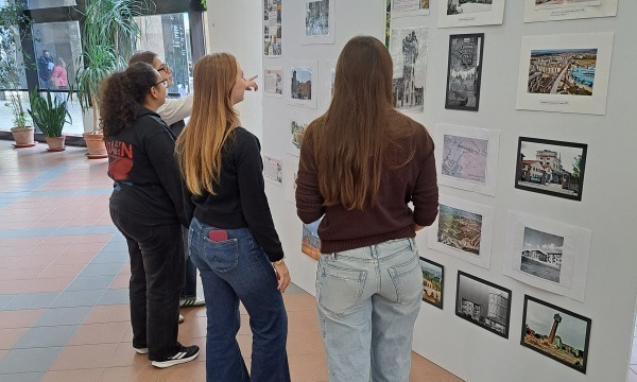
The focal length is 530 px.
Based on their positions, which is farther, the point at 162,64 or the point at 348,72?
the point at 162,64

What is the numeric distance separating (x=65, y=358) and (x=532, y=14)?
8.78 feet

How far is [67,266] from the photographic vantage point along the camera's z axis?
3.99 m

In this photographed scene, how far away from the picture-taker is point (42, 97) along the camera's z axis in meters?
8.95

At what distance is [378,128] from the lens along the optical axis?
1492mm

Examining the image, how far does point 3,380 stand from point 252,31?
99.6 inches

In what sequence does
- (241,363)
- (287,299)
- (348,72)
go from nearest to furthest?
1. (348,72)
2. (241,363)
3. (287,299)

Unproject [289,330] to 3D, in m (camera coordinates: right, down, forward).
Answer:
(-0.16, 0.77, 2.96)

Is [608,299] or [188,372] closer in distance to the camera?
[608,299]

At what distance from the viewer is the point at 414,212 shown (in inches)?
67.6

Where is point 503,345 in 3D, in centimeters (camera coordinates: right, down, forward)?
(77, 64, 222)

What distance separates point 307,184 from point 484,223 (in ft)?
3.12

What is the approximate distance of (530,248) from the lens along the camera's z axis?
204 cm

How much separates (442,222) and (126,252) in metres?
2.87

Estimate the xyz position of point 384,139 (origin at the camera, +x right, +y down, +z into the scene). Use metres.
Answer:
(0.19, -0.15, 1.50)

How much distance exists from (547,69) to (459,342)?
1.26 m

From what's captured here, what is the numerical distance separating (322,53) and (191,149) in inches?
54.3

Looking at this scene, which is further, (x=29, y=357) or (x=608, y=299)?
(x=29, y=357)

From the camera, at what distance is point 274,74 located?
337 centimetres

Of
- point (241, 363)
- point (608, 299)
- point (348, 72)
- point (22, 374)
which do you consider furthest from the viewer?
point (22, 374)

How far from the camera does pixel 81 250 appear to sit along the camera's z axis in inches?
171

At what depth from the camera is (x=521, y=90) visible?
1971mm

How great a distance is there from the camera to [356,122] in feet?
4.87
